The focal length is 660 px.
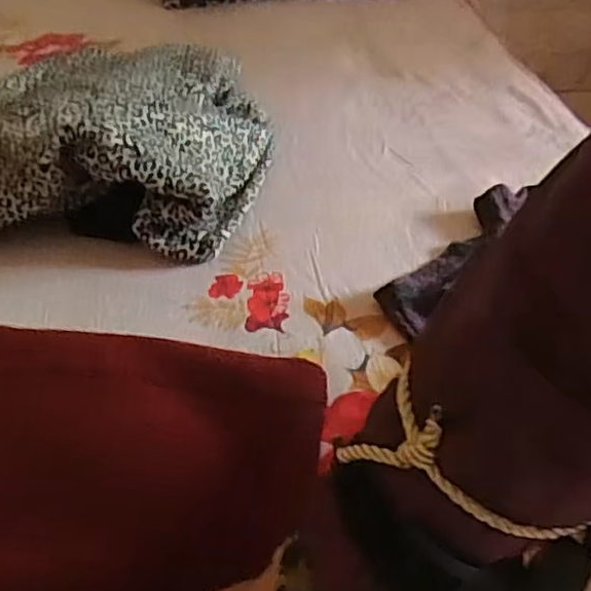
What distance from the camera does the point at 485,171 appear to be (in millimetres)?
739

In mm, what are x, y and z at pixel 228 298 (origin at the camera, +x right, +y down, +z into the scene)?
(-55, 3, 545)

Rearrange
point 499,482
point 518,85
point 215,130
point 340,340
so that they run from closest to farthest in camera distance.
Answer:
point 499,482 → point 340,340 → point 215,130 → point 518,85

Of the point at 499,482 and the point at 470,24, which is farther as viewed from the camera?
the point at 470,24

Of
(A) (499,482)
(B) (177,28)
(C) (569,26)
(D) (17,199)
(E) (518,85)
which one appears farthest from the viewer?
(C) (569,26)

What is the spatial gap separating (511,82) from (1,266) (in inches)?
27.52

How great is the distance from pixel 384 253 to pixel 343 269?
1.88 inches

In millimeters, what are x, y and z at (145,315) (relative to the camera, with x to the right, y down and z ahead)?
(-122, 16, 537)

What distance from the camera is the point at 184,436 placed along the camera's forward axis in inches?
14.19

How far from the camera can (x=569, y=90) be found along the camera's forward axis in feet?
4.602

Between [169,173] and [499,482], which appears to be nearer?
[499,482]

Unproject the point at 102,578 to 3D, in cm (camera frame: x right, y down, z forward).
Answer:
(-9.5, 13.8, 31.7)

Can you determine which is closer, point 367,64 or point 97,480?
point 97,480

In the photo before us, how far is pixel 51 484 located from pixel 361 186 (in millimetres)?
450

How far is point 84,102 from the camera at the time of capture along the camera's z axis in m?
0.638

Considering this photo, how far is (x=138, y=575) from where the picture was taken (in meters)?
0.321

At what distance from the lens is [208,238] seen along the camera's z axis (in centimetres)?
57.9

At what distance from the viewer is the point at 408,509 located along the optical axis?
23.5 cm

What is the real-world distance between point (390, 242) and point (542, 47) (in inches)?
36.07

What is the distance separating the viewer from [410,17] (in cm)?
113.1

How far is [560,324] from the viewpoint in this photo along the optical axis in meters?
0.202

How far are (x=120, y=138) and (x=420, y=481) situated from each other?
1.337 ft

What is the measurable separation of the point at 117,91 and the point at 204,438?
43.5 cm
